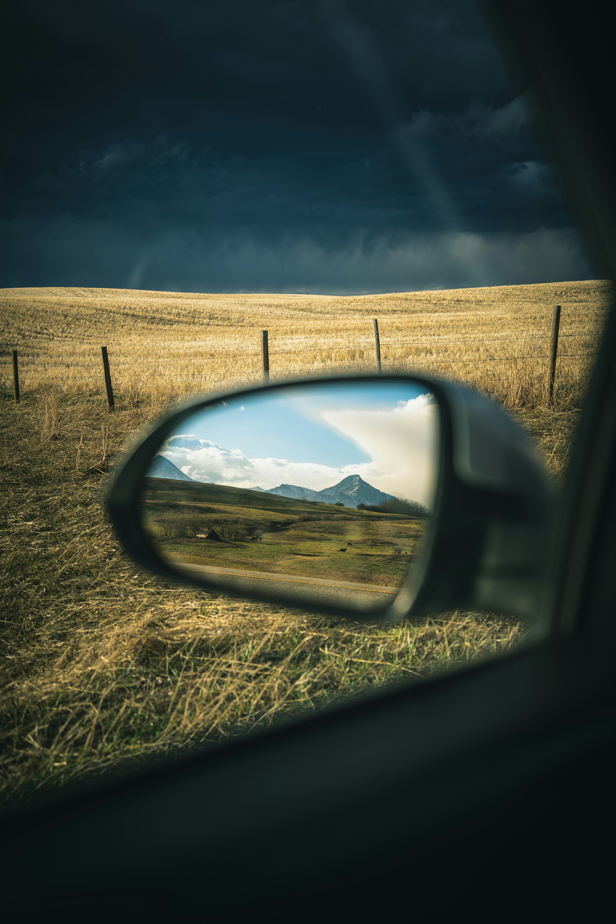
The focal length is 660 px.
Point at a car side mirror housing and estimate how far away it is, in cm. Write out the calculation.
Pixel: (343, 501)
Opposite edges: (115, 486), (550, 512)
Size in pixels = √((550 - 115)² + (512 - 486)²) = 436 px
Real size ≈ 23.0 cm
Distance from the camera = focal length × real size / size in pixels = 660 × 23.0 / 436 = 34.8 cm
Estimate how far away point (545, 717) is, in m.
0.28
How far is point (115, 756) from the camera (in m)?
0.44
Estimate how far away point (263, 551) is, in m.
0.39
